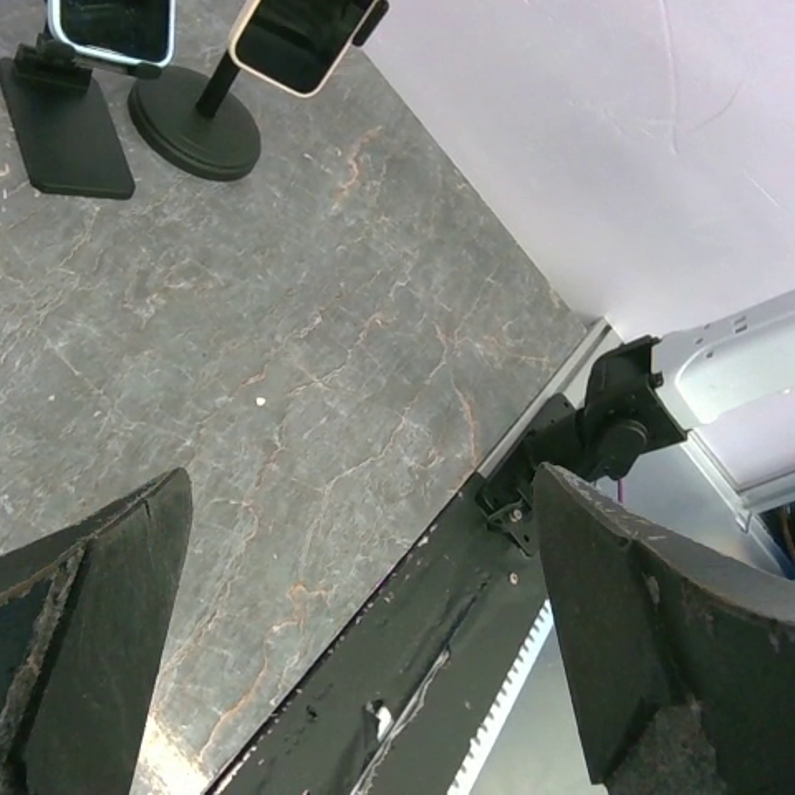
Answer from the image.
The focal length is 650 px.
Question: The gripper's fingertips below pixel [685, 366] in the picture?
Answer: Yes.

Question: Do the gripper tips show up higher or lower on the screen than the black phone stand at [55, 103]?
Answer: The gripper tips are lower in the frame.

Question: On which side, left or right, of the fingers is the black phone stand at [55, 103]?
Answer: The answer is left.

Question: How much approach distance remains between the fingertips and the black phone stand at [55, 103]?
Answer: About 0.379 meters along the axis.

